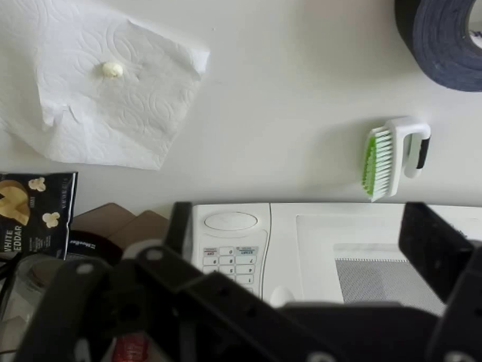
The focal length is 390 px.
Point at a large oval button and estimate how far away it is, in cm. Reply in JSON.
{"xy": [231, 221], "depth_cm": 47.4}
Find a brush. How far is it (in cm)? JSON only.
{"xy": [386, 158], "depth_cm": 41.5}
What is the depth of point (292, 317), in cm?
8.7
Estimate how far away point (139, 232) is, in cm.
56.9
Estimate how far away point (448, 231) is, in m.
0.130
